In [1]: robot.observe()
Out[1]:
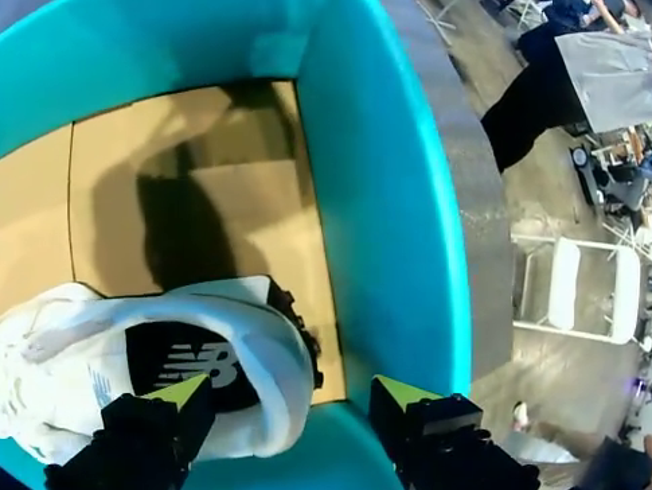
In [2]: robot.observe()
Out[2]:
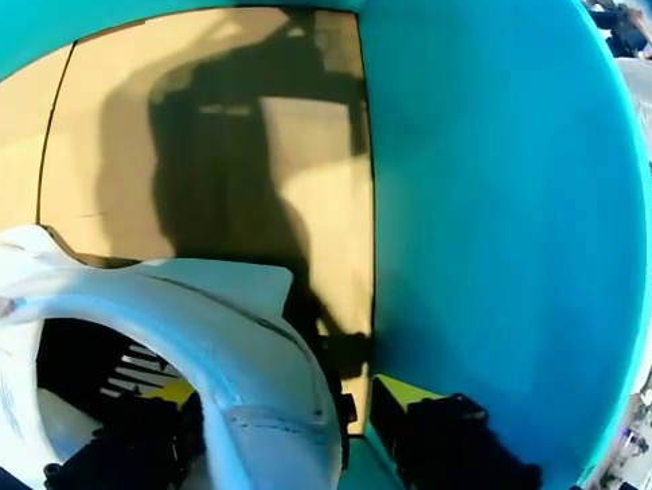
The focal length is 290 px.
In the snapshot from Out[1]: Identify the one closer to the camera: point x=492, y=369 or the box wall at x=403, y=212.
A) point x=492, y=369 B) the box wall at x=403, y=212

B)

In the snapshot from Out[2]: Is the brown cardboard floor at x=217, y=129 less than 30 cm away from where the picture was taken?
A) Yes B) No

A)

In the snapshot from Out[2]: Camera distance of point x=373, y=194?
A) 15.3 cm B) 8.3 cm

A)

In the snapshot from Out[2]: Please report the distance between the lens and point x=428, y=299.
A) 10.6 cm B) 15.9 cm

A)

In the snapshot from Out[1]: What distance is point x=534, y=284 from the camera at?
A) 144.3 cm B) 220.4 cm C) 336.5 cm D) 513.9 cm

A)

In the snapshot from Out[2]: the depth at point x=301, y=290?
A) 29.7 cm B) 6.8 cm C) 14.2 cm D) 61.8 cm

C)

